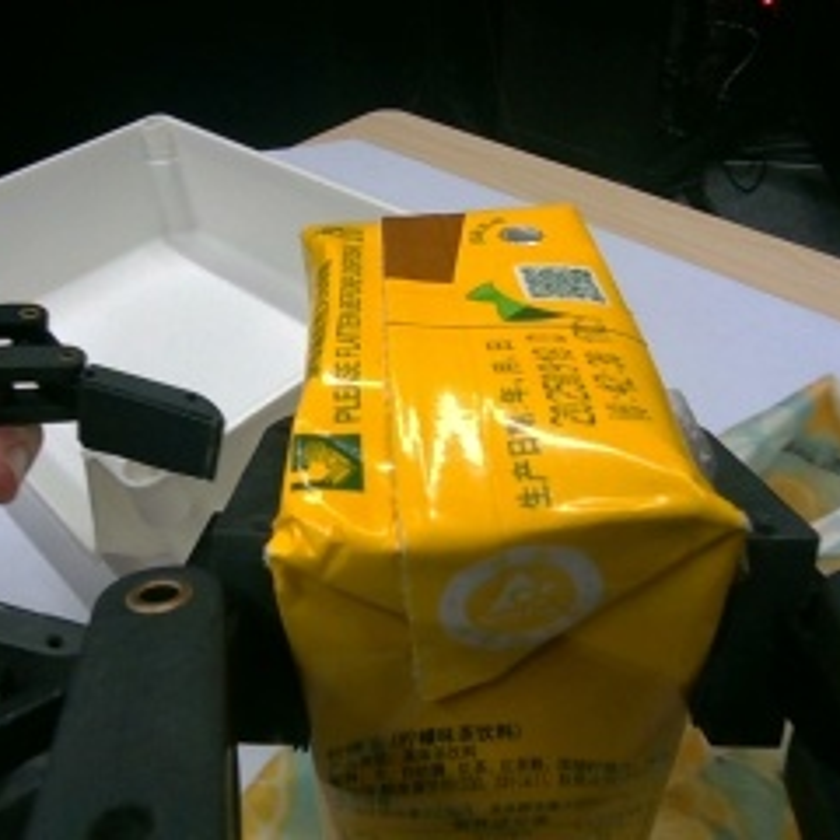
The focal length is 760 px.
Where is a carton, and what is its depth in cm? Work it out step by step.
Pixel: (498, 526)
Edge pixels: (274, 523), (743, 523)
Size in the image = 743 - 274 = 469 px
Physical size ≈ 4.1 cm
Distance from the camera = focal length · physical size / size in the image = 760 · 4.1 / 469 = 6.6 cm
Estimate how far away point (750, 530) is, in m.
0.072
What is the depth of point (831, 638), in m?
0.066
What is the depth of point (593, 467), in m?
0.067
